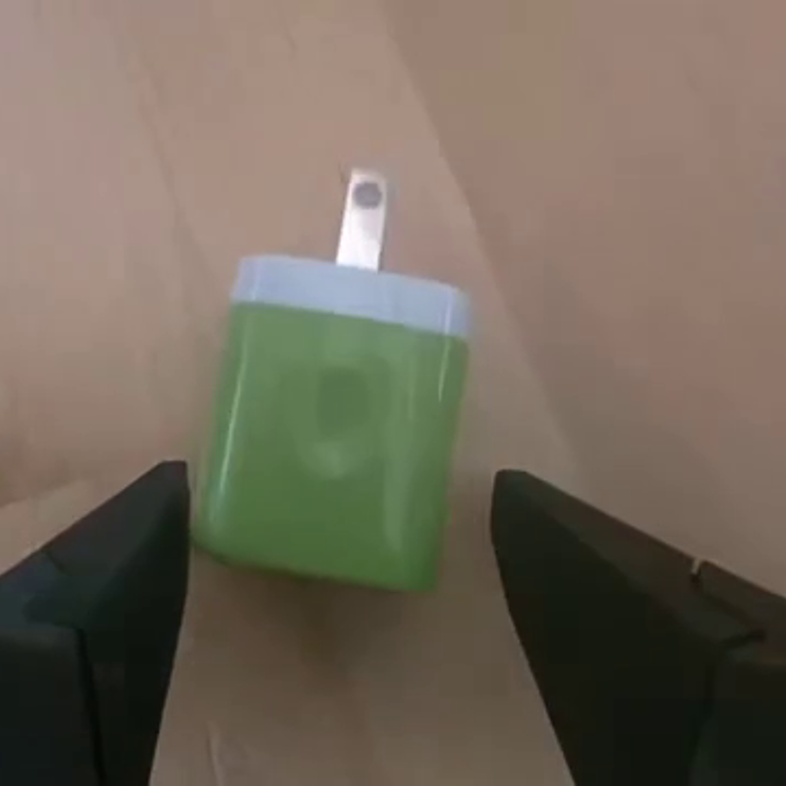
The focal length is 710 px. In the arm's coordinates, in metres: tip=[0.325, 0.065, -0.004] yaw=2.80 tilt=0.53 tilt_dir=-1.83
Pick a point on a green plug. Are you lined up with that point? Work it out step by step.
Green plug: pixel (337, 426)
Spot straight below the gripper: (365, 509)
Error right in the image ≈ -0.004 m
Error up in the image ≈ 0.009 m
Image right, in the arm's axes = (cos(yaw), sin(yaw)) = (cos(2.80), sin(2.80)) = (-0.942, 0.335)
Image up, in the arm's axes = (-sin(yaw), cos(yaw)) = (-0.335, -0.942)
Move = error right × image right + error up × image up = -0.004 × (-0.942, 0.335) + 0.009 × (-0.335, -0.942) = (0.001, -0.010) m
New position = tip + move = (0.325, 0.065) + (0.001, -0.010) = (0.326, 0.055) m
Length of the move = √(0.001² + (-0.010)²) = 0.010 m
Lined up (within 0.02 m)? 0.010 < 0.02, so yes
